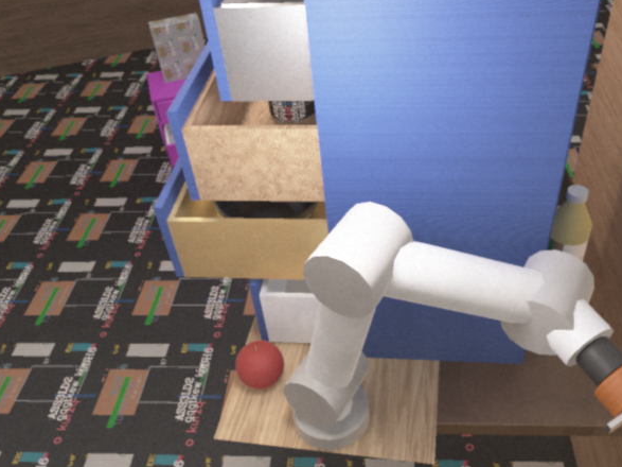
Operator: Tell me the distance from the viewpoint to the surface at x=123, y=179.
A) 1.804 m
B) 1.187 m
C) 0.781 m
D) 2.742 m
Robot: D
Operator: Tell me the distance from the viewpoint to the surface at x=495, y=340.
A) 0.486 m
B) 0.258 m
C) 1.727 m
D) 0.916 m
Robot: D
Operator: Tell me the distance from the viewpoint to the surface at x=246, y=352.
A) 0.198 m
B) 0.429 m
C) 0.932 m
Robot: C
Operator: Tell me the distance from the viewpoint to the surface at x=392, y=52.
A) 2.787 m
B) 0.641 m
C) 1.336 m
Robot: B
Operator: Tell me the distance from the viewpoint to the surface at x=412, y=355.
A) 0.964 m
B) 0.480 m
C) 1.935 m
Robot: A
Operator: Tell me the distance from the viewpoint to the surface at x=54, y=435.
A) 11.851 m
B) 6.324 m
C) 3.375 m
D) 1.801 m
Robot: D
